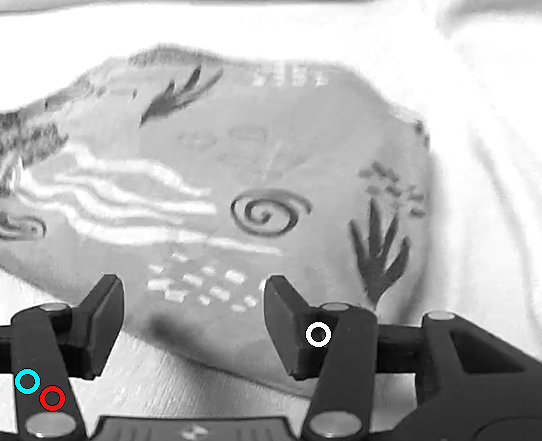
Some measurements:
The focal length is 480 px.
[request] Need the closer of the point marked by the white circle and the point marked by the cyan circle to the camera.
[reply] The point marked by the cyan circle.
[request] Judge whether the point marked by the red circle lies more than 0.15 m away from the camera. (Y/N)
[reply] N.
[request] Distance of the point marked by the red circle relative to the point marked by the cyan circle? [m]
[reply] 0.007 m.
